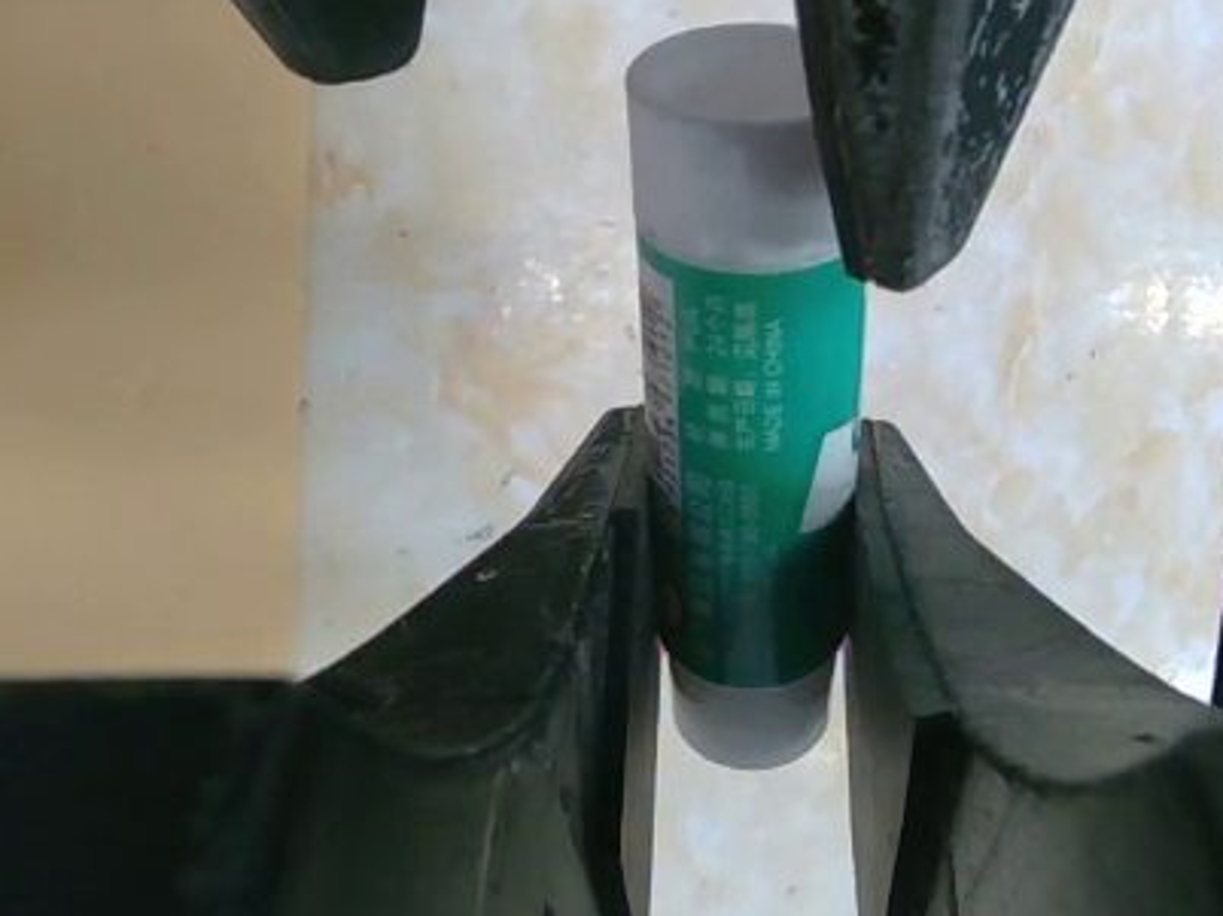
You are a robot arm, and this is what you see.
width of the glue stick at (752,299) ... 2 centimeters
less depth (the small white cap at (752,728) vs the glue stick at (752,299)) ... The glue stick
